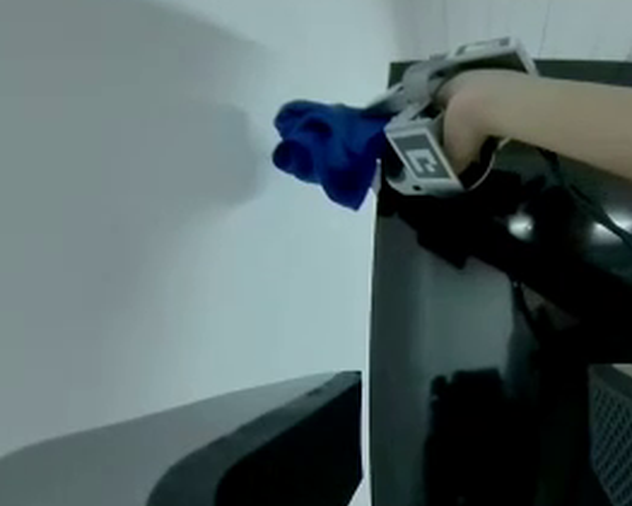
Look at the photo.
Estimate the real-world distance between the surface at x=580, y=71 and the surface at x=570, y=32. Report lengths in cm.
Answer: about 158.6 cm
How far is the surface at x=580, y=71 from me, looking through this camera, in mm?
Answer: about 360 mm
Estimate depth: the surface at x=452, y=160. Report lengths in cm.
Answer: about 24.7 cm
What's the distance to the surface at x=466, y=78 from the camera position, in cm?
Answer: about 23.7 cm
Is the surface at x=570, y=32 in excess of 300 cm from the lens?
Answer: no
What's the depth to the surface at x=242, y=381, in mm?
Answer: about 392 mm
